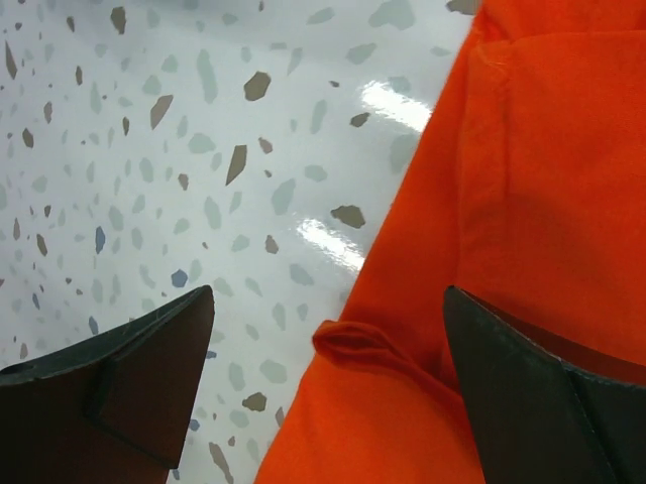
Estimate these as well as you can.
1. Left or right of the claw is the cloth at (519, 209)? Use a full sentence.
From the hand's current position, the cloth at (519, 209) is to the right.
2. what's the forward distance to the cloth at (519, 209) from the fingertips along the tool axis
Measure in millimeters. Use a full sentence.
Ignoring sideways offset, the cloth at (519, 209) is ahead of the fingertips along the tool axis by 28 mm.
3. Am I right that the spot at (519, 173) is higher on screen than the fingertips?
Yes.
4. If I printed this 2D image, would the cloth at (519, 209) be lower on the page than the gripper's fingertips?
No.
